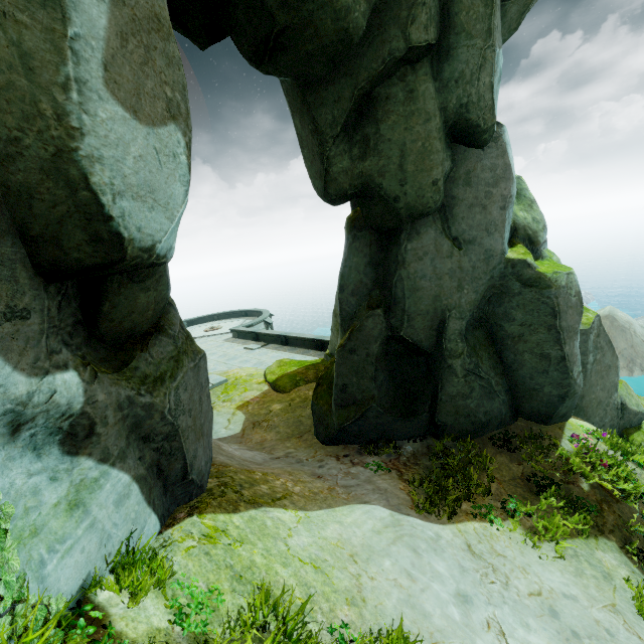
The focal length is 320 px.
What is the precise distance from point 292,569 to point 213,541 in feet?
3.64

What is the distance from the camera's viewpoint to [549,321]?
25.8 feet

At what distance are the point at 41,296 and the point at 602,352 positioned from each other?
13.4 m

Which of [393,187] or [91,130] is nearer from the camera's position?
[91,130]

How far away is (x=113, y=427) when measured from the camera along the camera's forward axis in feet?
11.6

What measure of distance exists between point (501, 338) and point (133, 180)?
8.80 meters

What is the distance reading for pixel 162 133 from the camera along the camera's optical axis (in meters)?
2.98

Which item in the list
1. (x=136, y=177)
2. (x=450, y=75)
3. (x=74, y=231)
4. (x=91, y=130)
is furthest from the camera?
(x=450, y=75)

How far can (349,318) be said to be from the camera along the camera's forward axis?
9.23 metres

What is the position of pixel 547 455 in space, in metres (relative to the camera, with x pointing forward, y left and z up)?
(7.80, -5.47, -3.23)

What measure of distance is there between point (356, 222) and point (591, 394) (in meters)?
9.05

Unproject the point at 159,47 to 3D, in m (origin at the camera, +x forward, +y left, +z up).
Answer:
(2.85, 1.44, 2.43)

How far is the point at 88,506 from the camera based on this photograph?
311 centimetres

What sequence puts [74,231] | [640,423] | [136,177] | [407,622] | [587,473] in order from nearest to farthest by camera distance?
[74,231], [136,177], [407,622], [587,473], [640,423]

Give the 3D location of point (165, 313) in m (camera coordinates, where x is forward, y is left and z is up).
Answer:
(5.05, 2.46, 0.13)

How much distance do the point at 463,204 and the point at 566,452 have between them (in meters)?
6.42

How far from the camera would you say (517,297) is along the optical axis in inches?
318

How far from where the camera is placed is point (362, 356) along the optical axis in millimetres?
8828

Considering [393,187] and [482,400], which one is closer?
[393,187]

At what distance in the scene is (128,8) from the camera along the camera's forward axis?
8.46ft

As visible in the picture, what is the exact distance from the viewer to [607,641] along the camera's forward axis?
481cm

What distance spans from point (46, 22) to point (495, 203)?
8.38 meters
